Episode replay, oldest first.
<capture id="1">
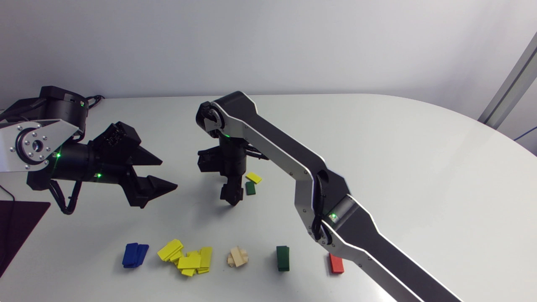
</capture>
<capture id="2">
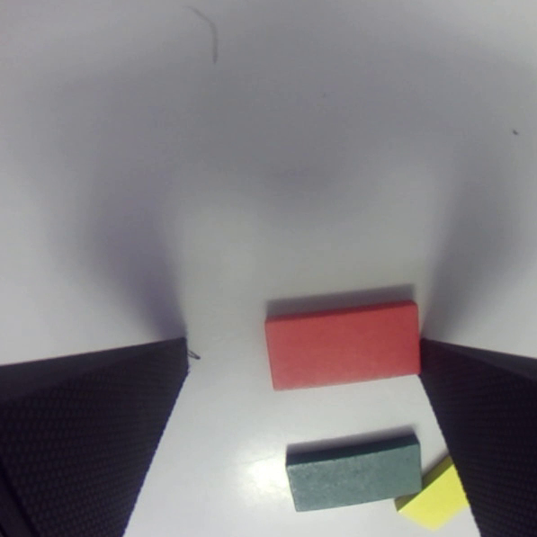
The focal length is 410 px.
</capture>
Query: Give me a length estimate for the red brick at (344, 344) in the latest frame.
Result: 0.040 m
